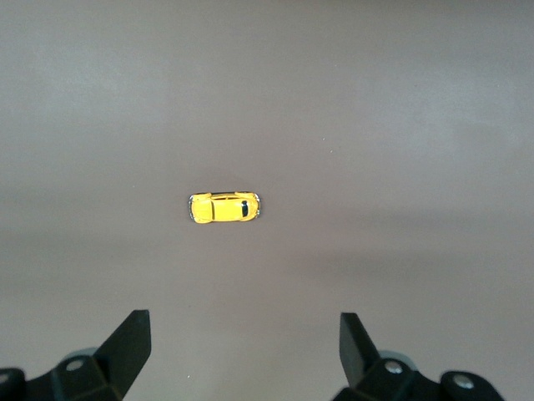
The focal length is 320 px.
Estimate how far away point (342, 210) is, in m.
0.539
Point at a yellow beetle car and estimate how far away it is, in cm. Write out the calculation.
Pixel: (218, 206)
Endpoints: (189, 208), (259, 206)
Size in the image = √((259 − 189)² + (208 − 206)²) = 70 px
True size ≈ 11.1 cm
Distance = focal length × true size / size in the image = 320 × 11.1 / 70 = 50.7 cm
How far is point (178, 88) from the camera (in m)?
0.493
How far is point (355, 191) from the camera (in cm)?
53.3
